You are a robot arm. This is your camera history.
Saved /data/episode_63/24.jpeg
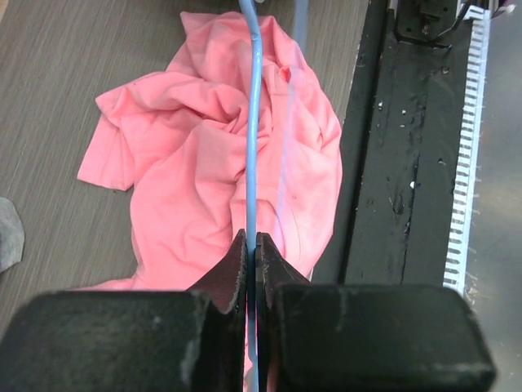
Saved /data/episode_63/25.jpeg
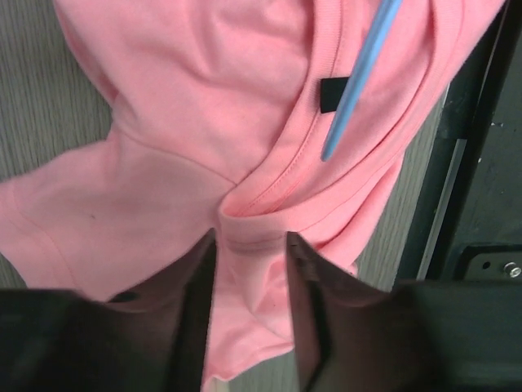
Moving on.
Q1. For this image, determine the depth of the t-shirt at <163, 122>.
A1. 140 millimetres

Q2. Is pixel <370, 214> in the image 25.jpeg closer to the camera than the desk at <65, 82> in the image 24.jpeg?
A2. yes

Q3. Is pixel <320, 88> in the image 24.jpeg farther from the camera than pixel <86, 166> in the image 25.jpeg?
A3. yes

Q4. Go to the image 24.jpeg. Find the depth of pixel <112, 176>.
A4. 337 millimetres

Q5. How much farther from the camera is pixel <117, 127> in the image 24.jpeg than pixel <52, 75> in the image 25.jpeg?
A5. 202 millimetres

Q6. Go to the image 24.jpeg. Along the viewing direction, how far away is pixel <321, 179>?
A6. 315 millimetres

